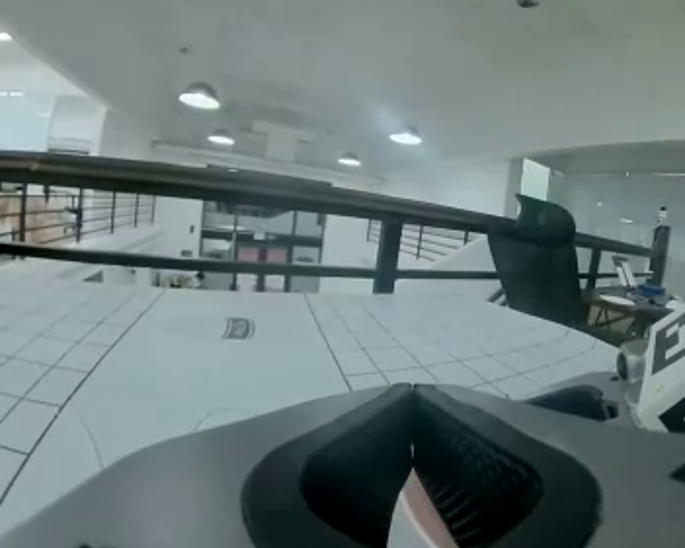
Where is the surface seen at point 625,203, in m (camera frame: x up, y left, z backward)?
(1.027, -4.393, -3.217)

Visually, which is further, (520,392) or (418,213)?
(418,213)

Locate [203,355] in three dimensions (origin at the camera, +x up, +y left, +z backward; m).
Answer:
(-0.108, 0.183, -0.384)

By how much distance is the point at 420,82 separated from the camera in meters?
4.010

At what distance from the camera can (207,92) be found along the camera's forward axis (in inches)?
124.39

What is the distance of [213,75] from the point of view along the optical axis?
4216 millimetres

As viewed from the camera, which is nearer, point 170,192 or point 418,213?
point 170,192

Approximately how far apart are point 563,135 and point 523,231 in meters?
3.100

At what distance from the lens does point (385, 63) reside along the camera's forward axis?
3678 millimetres

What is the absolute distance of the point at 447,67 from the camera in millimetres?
3468

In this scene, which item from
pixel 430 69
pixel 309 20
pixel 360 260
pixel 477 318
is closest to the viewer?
pixel 477 318

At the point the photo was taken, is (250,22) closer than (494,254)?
No

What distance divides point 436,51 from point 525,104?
1.445 meters

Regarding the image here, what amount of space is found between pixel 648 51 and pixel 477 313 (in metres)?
3.770

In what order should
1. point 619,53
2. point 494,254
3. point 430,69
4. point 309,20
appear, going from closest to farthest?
point 494,254
point 619,53
point 309,20
point 430,69

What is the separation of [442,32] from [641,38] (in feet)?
7.837

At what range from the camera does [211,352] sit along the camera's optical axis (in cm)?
39.7

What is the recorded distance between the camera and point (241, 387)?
330 mm

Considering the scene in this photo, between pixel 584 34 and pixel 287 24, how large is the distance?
369.4cm

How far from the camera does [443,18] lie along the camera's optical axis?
256.0cm

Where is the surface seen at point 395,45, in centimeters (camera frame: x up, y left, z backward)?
(306.7, -58.0, -324.6)

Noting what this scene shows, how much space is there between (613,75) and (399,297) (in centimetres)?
374.8

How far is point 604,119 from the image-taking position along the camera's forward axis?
2.189m
